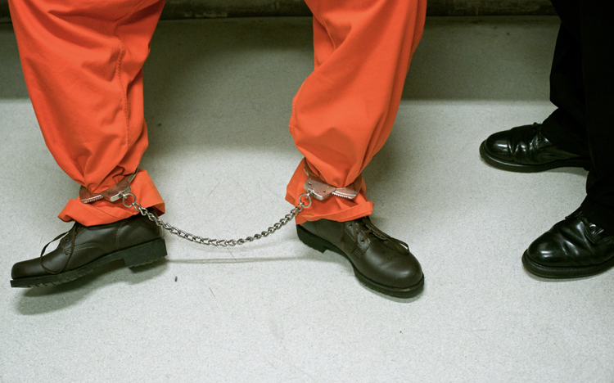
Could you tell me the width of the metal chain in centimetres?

1.2

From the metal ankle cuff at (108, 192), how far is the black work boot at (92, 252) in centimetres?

11.3

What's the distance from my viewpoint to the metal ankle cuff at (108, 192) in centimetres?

111.4

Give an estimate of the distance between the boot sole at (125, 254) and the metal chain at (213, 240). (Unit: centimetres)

16.3

